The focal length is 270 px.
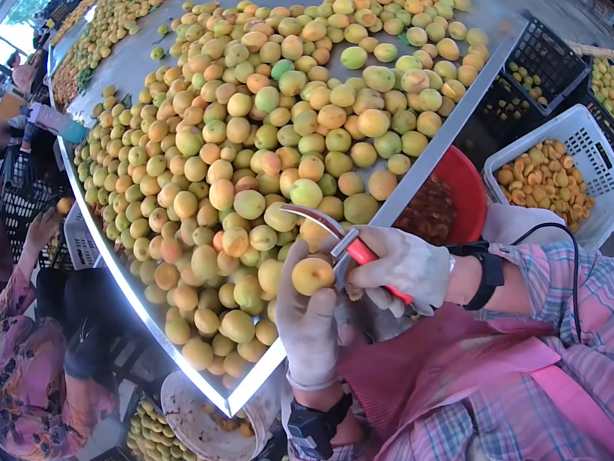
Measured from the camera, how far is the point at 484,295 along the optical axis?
9.05 inches

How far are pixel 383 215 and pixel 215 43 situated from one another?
1.535 ft

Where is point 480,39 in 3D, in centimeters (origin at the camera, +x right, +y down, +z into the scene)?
(34.9, -40.7, 37.8)

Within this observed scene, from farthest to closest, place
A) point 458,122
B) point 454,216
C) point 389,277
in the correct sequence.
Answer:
point 454,216
point 458,122
point 389,277

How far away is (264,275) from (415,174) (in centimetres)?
25.1

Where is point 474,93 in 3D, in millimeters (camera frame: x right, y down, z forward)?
(275, -236, 353)

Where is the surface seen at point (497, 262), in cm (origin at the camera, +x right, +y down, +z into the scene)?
(18.6, 3.1, 21.9)

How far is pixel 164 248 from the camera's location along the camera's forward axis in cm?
43.1

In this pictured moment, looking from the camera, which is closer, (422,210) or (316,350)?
(316,350)

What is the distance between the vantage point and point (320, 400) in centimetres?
26.5

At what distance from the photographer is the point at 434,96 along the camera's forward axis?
0.353 meters

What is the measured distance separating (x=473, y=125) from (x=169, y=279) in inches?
38.93

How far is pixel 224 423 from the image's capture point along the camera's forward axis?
2.067 feet

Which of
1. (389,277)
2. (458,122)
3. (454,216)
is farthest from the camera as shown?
(454,216)

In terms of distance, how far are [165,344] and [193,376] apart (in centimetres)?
7.4

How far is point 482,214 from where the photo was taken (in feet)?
1.689

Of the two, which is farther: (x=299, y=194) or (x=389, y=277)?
(x=299, y=194)

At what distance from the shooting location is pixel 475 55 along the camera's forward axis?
14.85 inches

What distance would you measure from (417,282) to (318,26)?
487 mm

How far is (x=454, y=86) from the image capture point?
36.6 cm

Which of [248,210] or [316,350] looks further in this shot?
[248,210]

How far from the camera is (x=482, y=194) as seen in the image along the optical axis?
0.510 m

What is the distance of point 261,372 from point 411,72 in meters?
0.516
